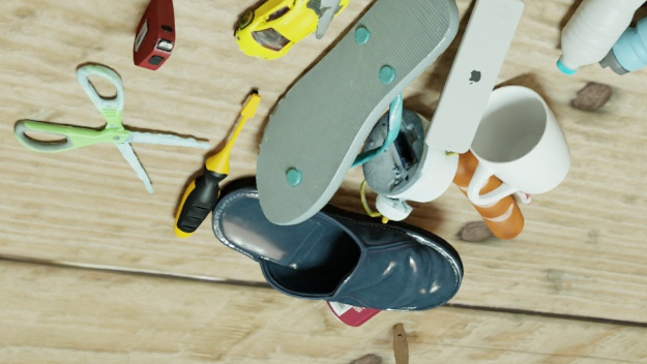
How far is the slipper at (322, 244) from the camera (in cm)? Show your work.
Edge pixels: (212, 218), (457, 293)
Physical size parallel to the image plane ≈ 25.1 cm
Apparent size = √((457 - 212)² + (293 - 218)²) = 256 px
Focal length ≈ 950 px
Distance from the camera = focal length × physical size / apparent size = 950 × 25.1 / 256 = 93.1 cm
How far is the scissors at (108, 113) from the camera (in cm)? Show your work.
Edge pixels: (13, 127), (210, 146)
Physical size parallel to the image plane ≈ 17.4 cm
Apparent size = √((210 - 13)² + (146 - 127)²) = 198 px
Distance from the camera = focal length × physical size / apparent size = 950 × 17.4 / 198 = 83.5 cm
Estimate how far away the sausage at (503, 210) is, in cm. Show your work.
Edge pixels: (459, 155), (518, 235)
Physical size parallel to the image plane ≈ 10.1 cm
Apparent size = √((518 - 459)² + (235 - 155)²) = 99 px
Distance from the camera = focal length × physical size / apparent size = 950 × 10.1 / 99 = 96.9 cm
